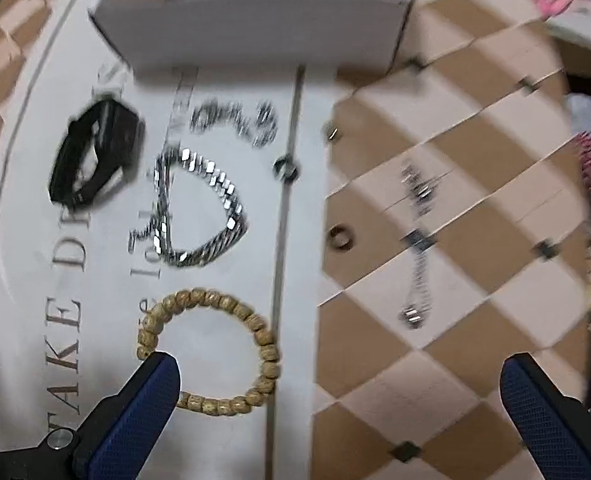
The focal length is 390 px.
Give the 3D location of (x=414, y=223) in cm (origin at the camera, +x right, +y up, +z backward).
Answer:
(6.6, 0.9, -20.8)

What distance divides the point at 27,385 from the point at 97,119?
0.606 feet

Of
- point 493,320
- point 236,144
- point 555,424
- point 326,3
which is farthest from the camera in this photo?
point 236,144

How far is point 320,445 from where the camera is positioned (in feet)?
0.617

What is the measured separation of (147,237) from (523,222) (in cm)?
22.4

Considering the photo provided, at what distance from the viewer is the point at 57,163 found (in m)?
0.211

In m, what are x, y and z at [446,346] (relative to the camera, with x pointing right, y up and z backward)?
(0.082, -0.059, -0.194)

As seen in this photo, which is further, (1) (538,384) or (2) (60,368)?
(2) (60,368)

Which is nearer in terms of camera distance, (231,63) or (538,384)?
(538,384)

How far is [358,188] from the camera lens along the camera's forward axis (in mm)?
213

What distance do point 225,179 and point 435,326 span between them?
144mm

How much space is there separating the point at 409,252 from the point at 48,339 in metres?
0.231

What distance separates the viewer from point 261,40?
0.206 meters

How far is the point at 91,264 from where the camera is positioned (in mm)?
215

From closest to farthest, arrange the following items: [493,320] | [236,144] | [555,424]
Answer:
[555,424] < [493,320] < [236,144]

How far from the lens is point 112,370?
20.2 cm

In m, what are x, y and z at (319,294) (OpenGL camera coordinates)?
(0.013, -0.029, -0.204)

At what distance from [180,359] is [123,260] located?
6.7 cm

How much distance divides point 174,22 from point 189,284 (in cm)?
15.1

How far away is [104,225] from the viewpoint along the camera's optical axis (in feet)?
0.718

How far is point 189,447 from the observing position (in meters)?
0.191

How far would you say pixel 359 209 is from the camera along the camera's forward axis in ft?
0.692

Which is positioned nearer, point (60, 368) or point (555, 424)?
point (555, 424)
